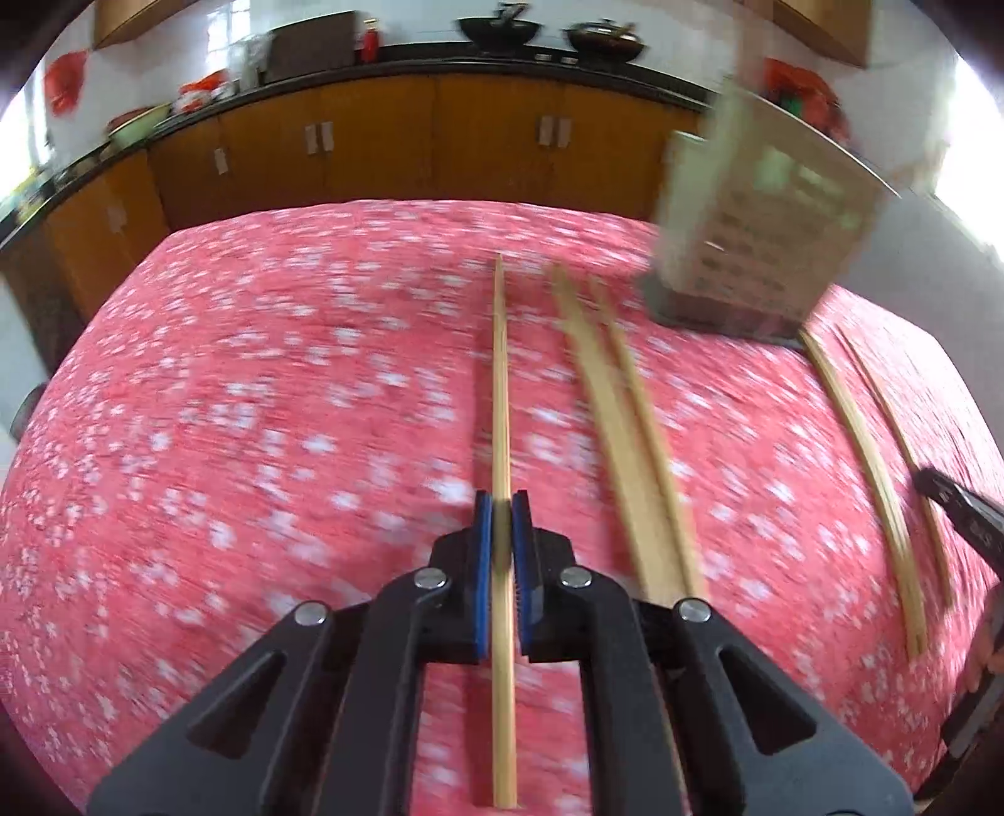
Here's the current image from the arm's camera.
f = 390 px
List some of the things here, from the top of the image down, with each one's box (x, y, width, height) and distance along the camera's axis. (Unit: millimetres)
wooden cabinet: [432, 75, 131, 128], 999 mm
wooden cabinet: [319, 76, 116, 125], 951 mm
beige box: [653, 83, 242, 251], 145 mm
wooden cabinet: [547, 85, 151, 133], 1060 mm
wooden cabinet: [220, 89, 108, 123], 925 mm

